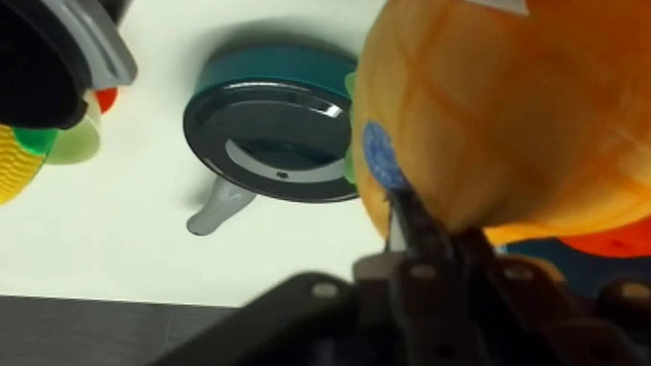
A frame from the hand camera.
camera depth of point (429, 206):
0.155 m
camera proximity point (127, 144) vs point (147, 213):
Point (127, 144)
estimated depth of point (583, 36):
0.144 m
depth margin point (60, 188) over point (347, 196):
0.122 m
